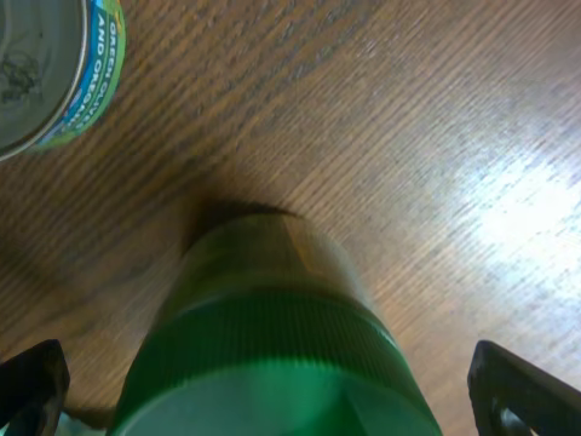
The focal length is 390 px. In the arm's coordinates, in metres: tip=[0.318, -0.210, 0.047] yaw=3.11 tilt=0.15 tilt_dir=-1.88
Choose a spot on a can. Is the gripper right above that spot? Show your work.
Can: pixel (4, 66)
Spot straight below the gripper: (265, 270)
Gap right in the picture ~ -0.065 m
Gap up in the picture ~ 0.068 m
Picture right, in the arm's axes = (cos(yaw), sin(yaw)) = (cos(3.11), sin(3.11)) = (-1.000, 0.032)
Picture up, in the arm's axes = (-sin(yaw), cos(yaw)) = (-0.032, -1.000)
Move = gap right * picture right + gap up * picture up = -0.065 * (-1.000, 0.032) + 0.068 * (-0.032, -1.000) = (0.063, -0.070) m
New position = tip + move = (0.318, -0.210) + (0.063, -0.070) = (0.381, -0.280) m
Length of the move = sqrt(0.063**2 + (-0.070)**2) = 0.094 m
Lined up (within 0.02 m)? 0.094 >= 0.02, so no
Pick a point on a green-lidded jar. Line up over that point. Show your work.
Green-lidded jar: pixel (270, 359)
Spot straight below the gripper: (265, 270)
Gap right in the picture ~ -0.002 m
Gap up in the picture ~ 0.021 m, after correcting for the viewing angle (in raw pixels, the point is below the landing spot)
Picture right, in the arm's axes = (cos(yaw), sin(yaw)) = (cos(3.11), sin(3.11)) = (-1.000, 0.032)
Picture up, in the arm's axes = (-sin(yaw), cos(yaw)) = (-0.032, -1.000)
Move = gap right * picture right + gap up * picture up = -0.002 * (-1.000, 0.032) + 0.021 * (-0.032, -1.000) = (0.001, -0.021) m
New position = tip + move = (0.318, -0.210) + (0.001, -0.021) = (0.319, -0.231) m
Length of the move = sqrt(0.001**2 + (-0.021)**2) = 0.021 m
Lined up before moving (within 0.02 m)? 0.021 >= 0.02, so no
